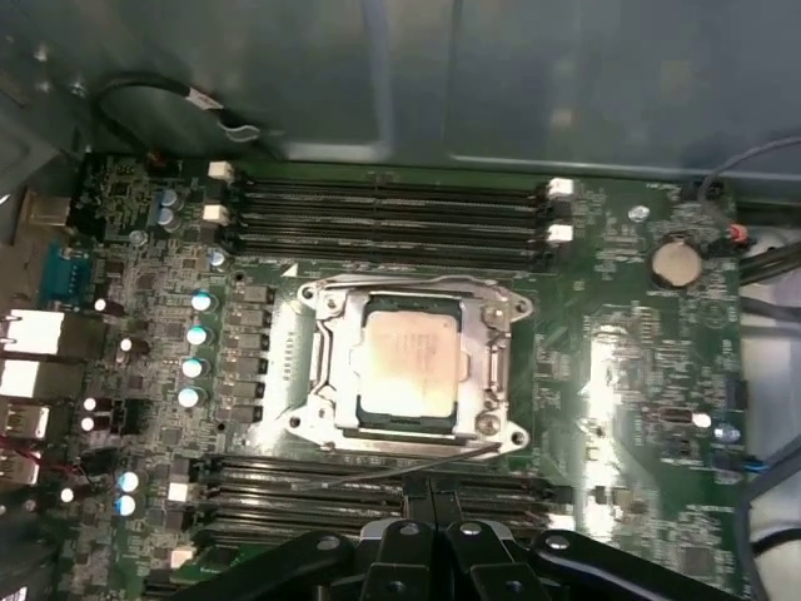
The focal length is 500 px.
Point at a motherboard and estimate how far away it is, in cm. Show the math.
Location: (298, 328)
Endpoints: (58, 378), (740, 371)
Span in the image = √((740 − 58)² + (378 − 371)²) = 682 px
Physical span ≈ 28.8 cm
Depth = focal length × physical span / span in the image = 500 × 28.8 / 682 = 21.1 cm
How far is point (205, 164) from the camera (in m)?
0.233
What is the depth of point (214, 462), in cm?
20.5
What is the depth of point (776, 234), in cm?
23.5
